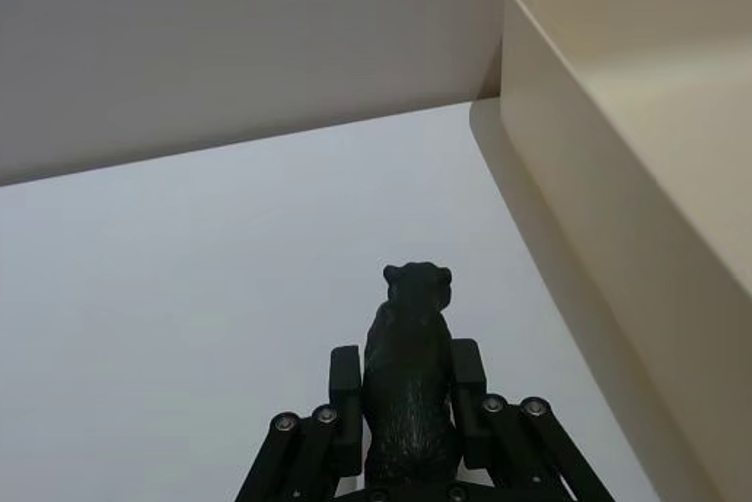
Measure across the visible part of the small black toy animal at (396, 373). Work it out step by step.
True size ≈ 2.4 cm
Edges: (365, 375), (450, 371)
Apparent size = √((450 − 365)² + (375 − 371)²) = 85 px
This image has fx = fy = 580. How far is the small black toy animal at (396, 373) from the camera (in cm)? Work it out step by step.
Depth = focal length × true size / apparent size = 580 × 2.4 / 85 = 16.4 cm
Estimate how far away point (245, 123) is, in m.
0.287
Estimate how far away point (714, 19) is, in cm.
29.8
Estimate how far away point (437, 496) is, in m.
0.116
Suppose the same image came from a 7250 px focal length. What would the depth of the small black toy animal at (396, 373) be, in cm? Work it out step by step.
Depth = focal length × true size / apparent size = 7250 × 2.4 / 85 = 204.7 cm
